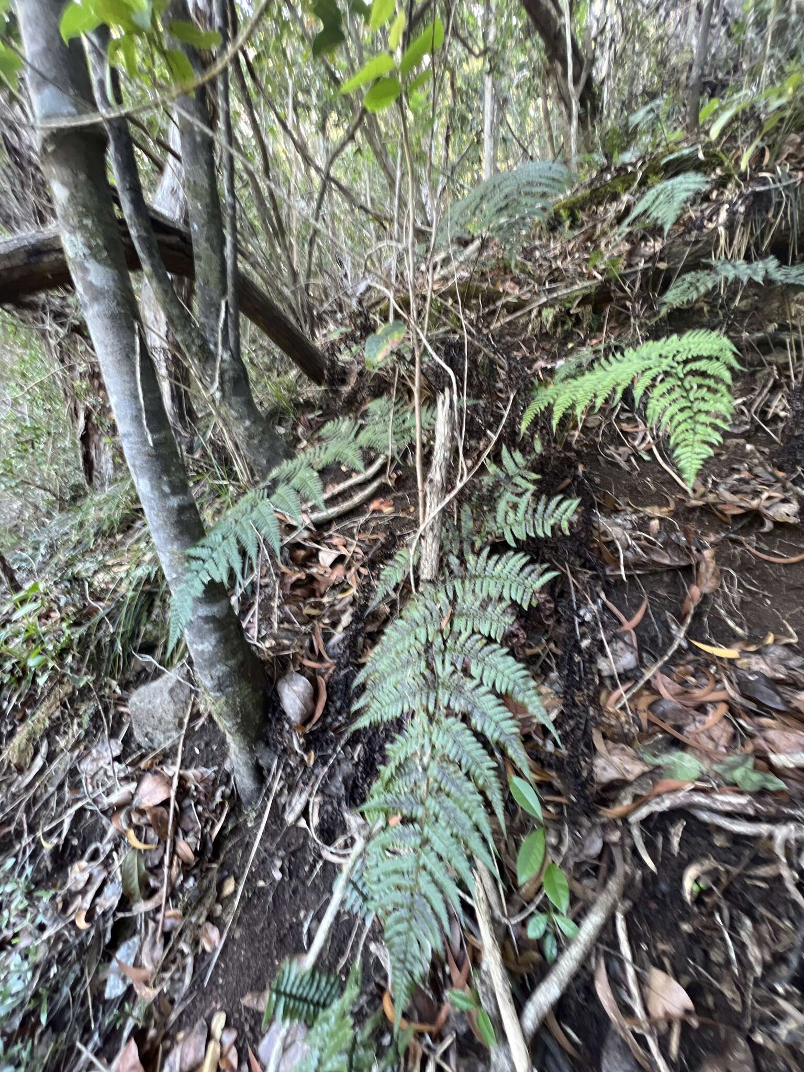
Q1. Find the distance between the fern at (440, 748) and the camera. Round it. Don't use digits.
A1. Sixty-three centimetres

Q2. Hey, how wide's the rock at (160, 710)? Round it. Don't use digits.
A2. Twelve centimetres

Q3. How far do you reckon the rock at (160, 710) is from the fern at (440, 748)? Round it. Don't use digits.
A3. Fifty-one centimetres

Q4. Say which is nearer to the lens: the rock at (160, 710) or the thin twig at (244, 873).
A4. The thin twig

